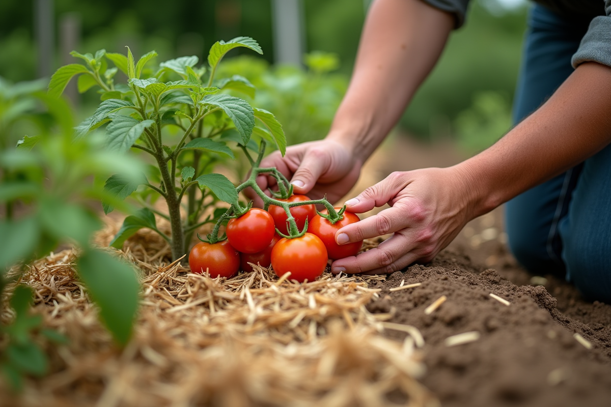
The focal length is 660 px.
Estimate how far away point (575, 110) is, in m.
0.71
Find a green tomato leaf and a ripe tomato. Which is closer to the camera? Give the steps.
Green tomato leaf: pixel (111, 290), depth ≈ 50.0 cm
Ripe tomato: pixel (299, 257), depth ≈ 65.3 cm
Comparison: 50.0 < 65.3
Closer to the camera: green tomato leaf
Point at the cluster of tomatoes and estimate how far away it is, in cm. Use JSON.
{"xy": [274, 247], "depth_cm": 67.5}
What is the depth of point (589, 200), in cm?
82.8
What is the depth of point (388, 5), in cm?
93.8
